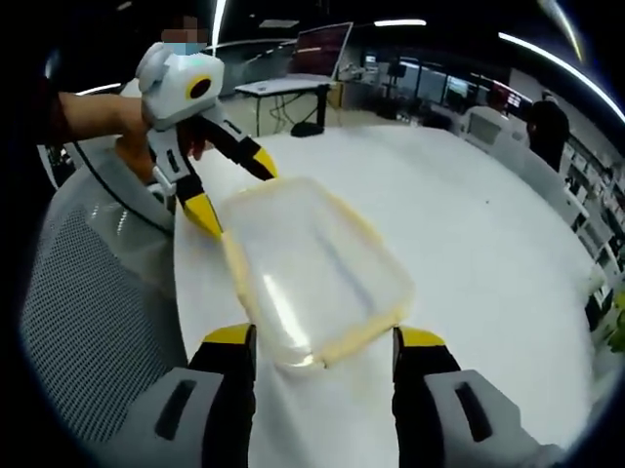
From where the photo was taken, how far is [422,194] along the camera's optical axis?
0.34 meters

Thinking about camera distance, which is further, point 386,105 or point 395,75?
point 386,105

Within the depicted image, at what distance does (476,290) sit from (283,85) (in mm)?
706

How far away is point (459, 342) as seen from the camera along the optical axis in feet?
0.52

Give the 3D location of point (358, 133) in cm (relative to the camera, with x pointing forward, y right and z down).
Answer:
(58.2, 11.8, -32.2)

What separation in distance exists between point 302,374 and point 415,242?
0.693 ft

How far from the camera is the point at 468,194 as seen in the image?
37.1cm

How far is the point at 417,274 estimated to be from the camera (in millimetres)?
221

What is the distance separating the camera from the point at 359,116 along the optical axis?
367.6 centimetres

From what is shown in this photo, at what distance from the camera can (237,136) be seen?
0.19 m

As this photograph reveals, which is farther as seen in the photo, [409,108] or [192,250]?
[409,108]

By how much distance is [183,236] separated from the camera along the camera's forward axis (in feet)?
0.81

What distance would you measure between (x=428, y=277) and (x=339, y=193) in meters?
0.19

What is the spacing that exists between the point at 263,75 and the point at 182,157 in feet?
16.75

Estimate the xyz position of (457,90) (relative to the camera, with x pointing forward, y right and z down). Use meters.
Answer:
(2.630, 2.699, -2.894)

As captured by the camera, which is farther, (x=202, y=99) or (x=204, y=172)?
(x=204, y=172)

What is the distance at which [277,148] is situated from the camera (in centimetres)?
45.4
